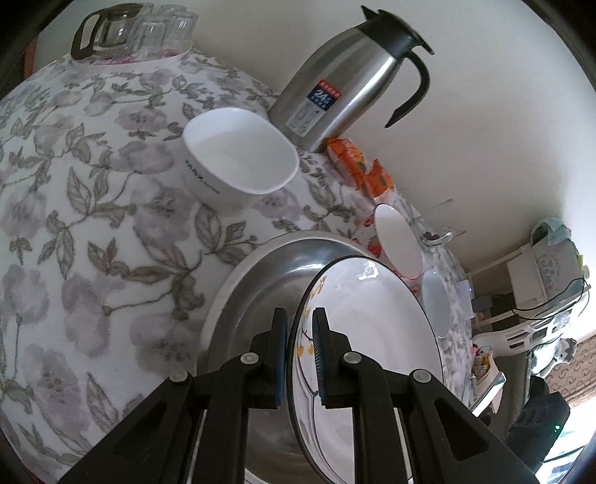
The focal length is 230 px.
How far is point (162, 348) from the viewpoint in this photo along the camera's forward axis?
0.146 metres

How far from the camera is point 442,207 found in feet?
1.331

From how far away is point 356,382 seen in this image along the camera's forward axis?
72 mm

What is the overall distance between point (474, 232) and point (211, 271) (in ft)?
2.444

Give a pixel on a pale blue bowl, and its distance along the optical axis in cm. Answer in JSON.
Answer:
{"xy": [436, 302], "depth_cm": 34.8}

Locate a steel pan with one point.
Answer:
[260, 290]

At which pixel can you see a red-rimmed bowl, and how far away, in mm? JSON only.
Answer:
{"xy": [398, 242], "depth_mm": 309}

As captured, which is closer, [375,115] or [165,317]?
[165,317]

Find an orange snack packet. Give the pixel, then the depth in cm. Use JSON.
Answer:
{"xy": [357, 164], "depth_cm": 35.6}

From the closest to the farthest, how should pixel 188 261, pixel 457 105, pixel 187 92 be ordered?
pixel 188 261
pixel 187 92
pixel 457 105

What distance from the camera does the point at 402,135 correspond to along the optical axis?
1.399 ft

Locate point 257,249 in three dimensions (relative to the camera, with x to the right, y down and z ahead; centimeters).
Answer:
(-2.7, -0.4, 15.6)

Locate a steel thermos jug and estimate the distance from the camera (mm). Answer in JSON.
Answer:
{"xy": [343, 82], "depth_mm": 241}

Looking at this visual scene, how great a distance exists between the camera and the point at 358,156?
14.28 inches

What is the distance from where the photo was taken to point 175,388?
0.201 feet

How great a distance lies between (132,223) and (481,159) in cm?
68.0

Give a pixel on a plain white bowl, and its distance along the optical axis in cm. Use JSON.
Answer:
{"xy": [238, 164], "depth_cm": 25.2}

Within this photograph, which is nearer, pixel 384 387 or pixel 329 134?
pixel 384 387

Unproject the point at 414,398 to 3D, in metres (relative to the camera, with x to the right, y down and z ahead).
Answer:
(0.040, 0.049, 0.060)

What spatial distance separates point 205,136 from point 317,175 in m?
0.186

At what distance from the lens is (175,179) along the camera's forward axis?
0.661 feet

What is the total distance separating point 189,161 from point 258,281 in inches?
4.58

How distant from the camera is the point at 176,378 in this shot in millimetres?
65
